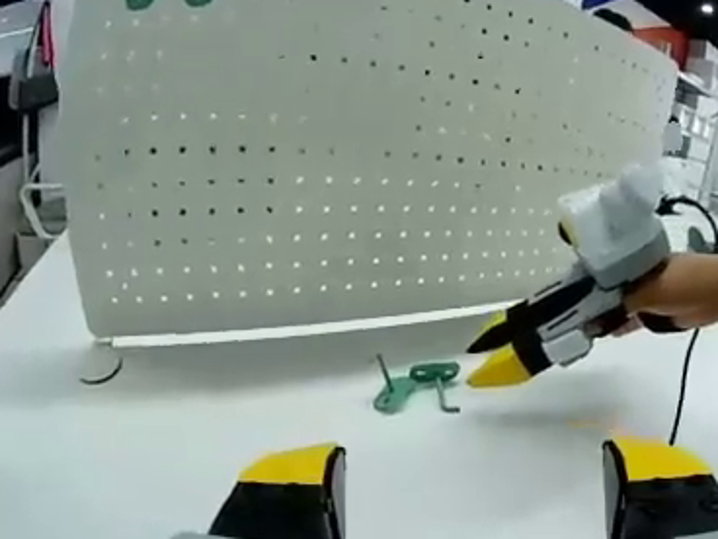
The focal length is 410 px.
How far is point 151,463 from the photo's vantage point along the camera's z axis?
0.241 meters

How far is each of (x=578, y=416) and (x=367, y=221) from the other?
10.15 inches

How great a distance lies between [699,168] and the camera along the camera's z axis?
10.993 ft

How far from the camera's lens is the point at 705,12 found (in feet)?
8.333

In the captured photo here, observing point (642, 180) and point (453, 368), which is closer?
point (642, 180)

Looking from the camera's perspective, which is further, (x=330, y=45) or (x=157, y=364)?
(x=157, y=364)

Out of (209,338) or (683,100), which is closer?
(209,338)

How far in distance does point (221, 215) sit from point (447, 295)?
25.2 centimetres

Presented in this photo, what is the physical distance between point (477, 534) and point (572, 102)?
1.404 ft

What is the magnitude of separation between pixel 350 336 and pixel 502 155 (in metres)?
0.240

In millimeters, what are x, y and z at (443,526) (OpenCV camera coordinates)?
(42, 158, 215)

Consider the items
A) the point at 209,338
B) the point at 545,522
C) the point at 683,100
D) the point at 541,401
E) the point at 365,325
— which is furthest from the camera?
the point at 683,100

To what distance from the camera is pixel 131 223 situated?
315 mm

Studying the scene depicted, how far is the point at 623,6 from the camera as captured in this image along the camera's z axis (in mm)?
2812

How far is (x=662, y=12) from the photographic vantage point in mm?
2879

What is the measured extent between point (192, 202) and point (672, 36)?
515.3cm

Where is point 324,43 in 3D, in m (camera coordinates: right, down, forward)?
(-0.037, -0.180, 0.301)

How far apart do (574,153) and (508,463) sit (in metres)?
0.350

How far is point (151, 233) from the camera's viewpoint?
0.324 m

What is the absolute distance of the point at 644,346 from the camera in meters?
0.400

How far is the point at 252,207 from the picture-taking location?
0.344 meters

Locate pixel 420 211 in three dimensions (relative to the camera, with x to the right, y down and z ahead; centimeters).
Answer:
(5.9, -5.5, 39.2)

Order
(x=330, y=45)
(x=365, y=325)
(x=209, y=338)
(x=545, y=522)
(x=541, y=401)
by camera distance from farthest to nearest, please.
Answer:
(x=365, y=325) > (x=209, y=338) > (x=541, y=401) > (x=330, y=45) > (x=545, y=522)
